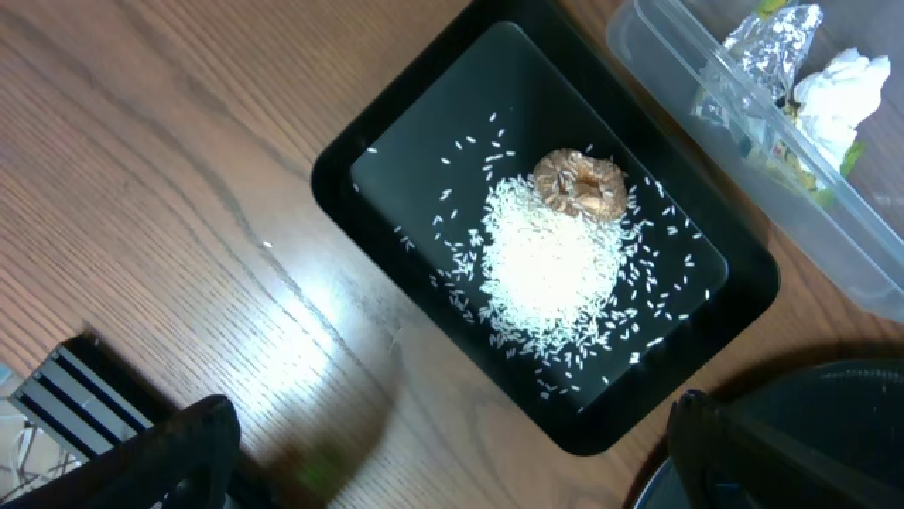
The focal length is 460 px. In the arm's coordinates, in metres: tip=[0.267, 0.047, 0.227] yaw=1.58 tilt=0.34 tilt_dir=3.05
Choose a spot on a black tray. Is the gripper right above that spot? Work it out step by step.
Black tray: at (510, 68)
Going straight down, the gripper lands at: (442, 264)
Offset right in the image ≈ 0.045 m
Offset up in the image ≈ 0.136 m
Image right, in the arm's axes = (cos(yaw), sin(yaw)) = (cos(1.58), sin(1.58)) = (-0.009, 1.000)
Image up, in the arm's axes = (-sin(yaw), cos(yaw)) = (-1.000, -0.009)
Move = offset right × image right + offset up × image up = 0.045 × (-0.009, 1.000) + 0.136 × (-1.000, -0.009) = (-0.136, 0.044) m
Target = tip + move = (0.267, 0.047) + (-0.136, 0.044) = (0.131, 0.091) m
Length of the move = √((-0.136)² + 0.044²) = 0.143 m
Lined up (within 0.02 m)? 0.143 ≥ 0.02, so no
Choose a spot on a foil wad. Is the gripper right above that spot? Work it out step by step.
Foil wad: at (767, 44)
Going straight down, the gripper lands at: (442, 264)
Offset right in the image ≈ 0.205 m
Offset up in the image ≈ 0.146 m
Image right, in the arm's axes = (cos(yaw), sin(yaw)) = (cos(1.58), sin(1.58)) = (-0.009, 1.000)
Image up, in the arm's axes = (-sin(yaw), cos(yaw)) = (-1.000, -0.009)
Move = offset right × image right + offset up × image up = 0.205 × (-0.009, 1.000) + 0.146 × (-1.000, -0.009) = (-0.148, 0.204) m
Target = tip + move = (0.267, 0.047) + (-0.148, 0.204) = (0.119, 0.251) m
Length of the move = √((-0.148)² + 0.204²) = 0.252 m
Lined up (within 0.02 m)? 0.252 ≥ 0.02, so no
